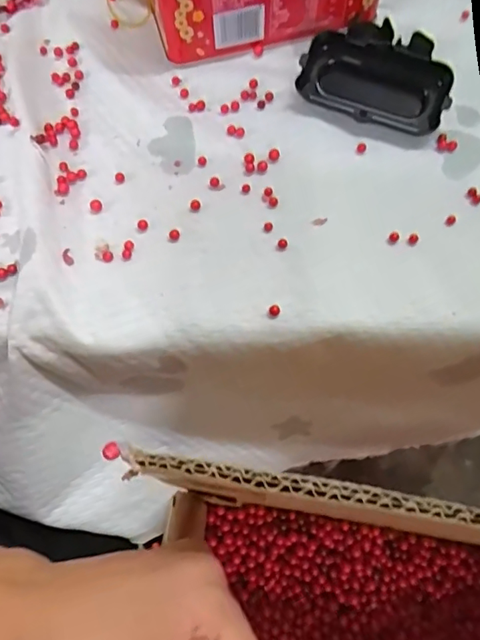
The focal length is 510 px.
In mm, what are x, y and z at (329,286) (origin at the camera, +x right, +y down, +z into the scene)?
(59, -22, 338)

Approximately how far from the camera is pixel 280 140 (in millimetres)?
387

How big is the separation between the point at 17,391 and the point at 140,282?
0.11 metres

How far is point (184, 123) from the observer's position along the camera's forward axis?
0.40 meters

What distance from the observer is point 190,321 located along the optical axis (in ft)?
1.09

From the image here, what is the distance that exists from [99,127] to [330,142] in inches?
7.16

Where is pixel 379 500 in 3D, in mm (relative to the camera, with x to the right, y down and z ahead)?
(43, 55, 157)

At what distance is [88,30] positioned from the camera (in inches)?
17.31

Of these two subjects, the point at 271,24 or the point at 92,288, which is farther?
the point at 271,24

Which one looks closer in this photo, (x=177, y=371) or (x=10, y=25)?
(x=177, y=371)

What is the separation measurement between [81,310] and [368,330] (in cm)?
18.9

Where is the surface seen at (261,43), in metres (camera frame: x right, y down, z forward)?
(0.018, -0.229, 0.421)

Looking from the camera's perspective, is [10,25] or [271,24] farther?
[10,25]

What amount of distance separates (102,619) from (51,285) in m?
0.21

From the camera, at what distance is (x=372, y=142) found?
1.270 feet

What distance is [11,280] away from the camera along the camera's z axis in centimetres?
35.0

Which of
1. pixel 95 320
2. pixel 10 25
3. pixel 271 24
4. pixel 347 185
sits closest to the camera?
pixel 95 320

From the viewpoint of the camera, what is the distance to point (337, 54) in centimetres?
39.1

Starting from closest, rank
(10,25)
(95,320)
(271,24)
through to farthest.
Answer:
(95,320)
(271,24)
(10,25)

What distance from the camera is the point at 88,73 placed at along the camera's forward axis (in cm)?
42.8

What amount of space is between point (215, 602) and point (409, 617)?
9.15 inches

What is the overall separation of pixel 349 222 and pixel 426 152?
0.09 meters

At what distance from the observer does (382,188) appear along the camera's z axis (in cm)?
36.8
